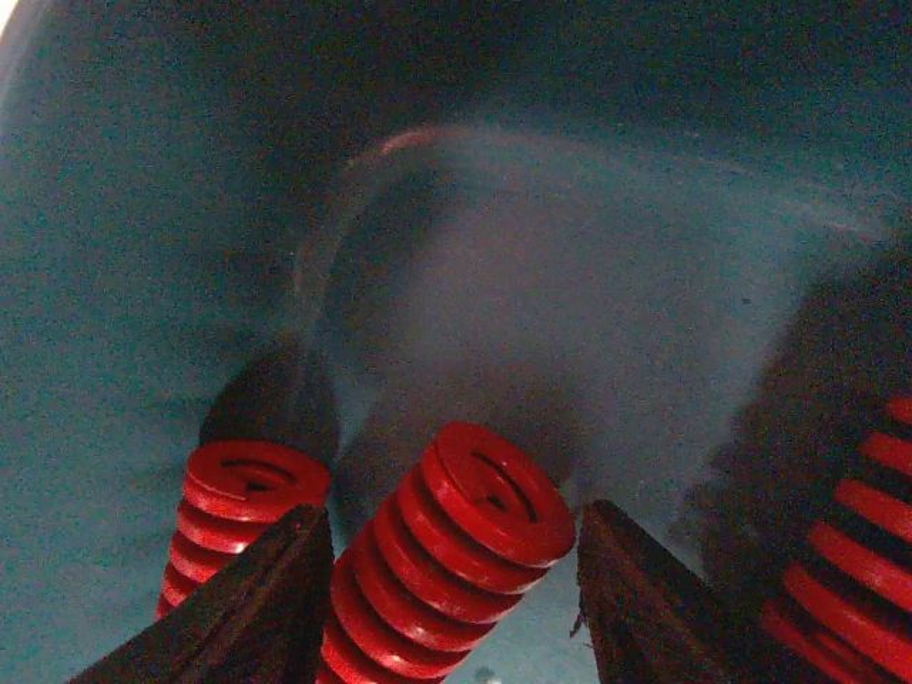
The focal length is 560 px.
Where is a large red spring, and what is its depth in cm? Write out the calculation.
Pixel: (473, 527)
Edge pixels: (372, 520), (488, 633)
Apparent span = sqrt((488 - 372)^2 + (633 - 520)^2) = 162 px
Actual span: about 2.7 cm
Depth = focal length * actual span / apparent span = 560 * 2.7 / 162 = 9.3 cm
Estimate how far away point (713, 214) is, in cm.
9.4
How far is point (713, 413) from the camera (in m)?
0.096
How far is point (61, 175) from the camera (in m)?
0.080
